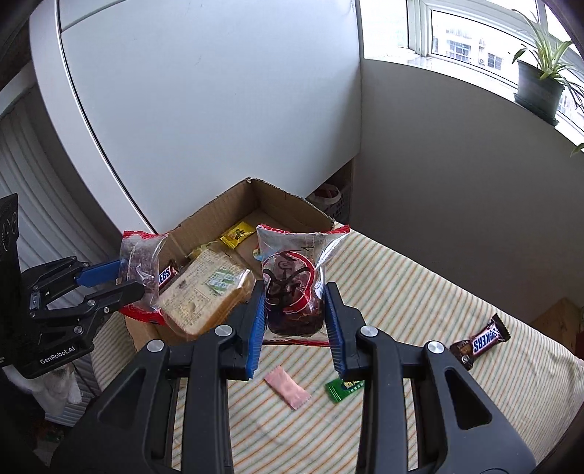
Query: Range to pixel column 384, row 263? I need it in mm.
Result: 275
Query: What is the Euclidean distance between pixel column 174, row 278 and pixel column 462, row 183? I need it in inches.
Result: 27.3
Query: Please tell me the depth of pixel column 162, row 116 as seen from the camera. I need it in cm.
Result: 22.9
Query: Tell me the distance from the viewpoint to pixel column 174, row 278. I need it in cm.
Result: 25.7
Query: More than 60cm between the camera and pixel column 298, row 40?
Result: Nope.
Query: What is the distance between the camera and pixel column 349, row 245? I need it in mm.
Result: 301
